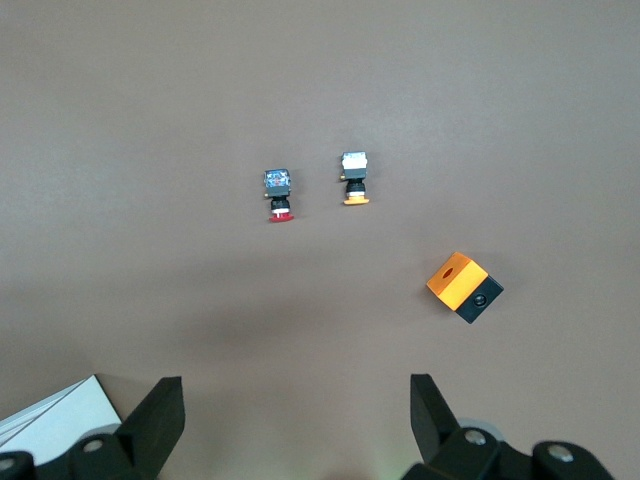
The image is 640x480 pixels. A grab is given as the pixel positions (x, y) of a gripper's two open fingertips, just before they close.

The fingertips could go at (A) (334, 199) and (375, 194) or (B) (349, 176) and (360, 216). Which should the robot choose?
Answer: A

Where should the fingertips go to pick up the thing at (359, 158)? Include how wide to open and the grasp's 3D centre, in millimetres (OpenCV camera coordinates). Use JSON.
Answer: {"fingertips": [[337, 179], [372, 177]], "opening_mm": 54, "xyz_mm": [49, -97, 596]}

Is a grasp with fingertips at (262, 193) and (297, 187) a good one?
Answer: Yes

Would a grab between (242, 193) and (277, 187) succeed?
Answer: No

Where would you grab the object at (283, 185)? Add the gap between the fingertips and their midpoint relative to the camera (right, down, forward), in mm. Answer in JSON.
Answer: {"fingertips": [[261, 196], [297, 194]], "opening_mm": 56, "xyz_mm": [-67, -72, 604]}

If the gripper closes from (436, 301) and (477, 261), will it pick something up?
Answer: Yes

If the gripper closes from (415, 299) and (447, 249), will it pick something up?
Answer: No

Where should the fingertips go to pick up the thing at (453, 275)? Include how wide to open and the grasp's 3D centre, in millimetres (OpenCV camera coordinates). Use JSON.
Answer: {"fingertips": [[444, 309], [486, 267]], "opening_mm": 88, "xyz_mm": [214, 70, 578]}

